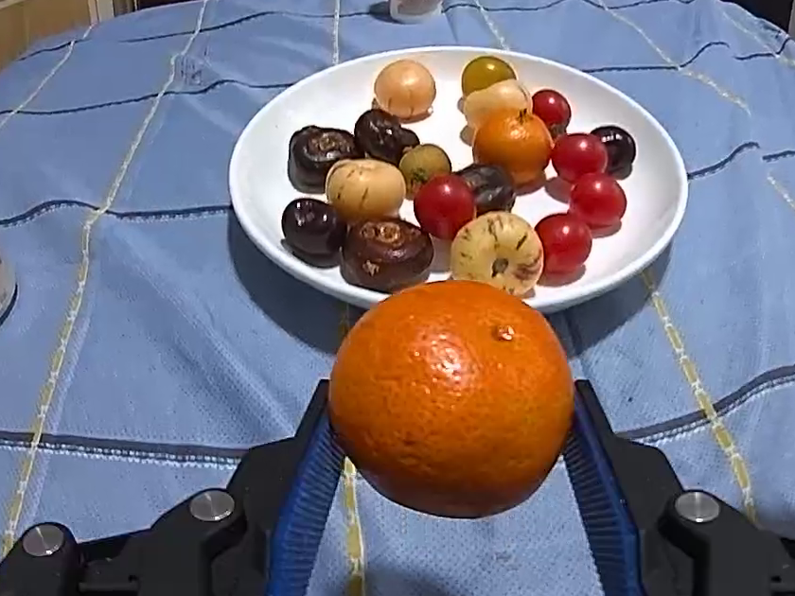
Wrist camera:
Can you estimate how wide the deep-orange mandarin actually is?
~1.7 inches
Find the depth of the deep-orange mandarin.
~3.6 inches
